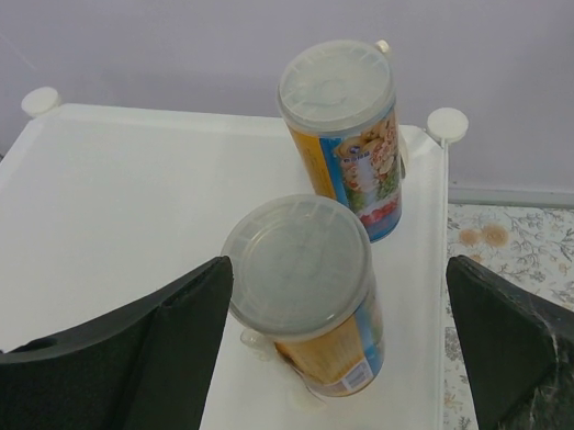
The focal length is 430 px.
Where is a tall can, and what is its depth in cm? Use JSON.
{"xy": [336, 97], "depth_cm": 22.4}
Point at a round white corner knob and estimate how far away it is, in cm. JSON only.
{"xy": [44, 99], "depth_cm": 42.5}
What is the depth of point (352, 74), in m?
0.230
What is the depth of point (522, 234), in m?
0.664
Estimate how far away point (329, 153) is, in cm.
23.2
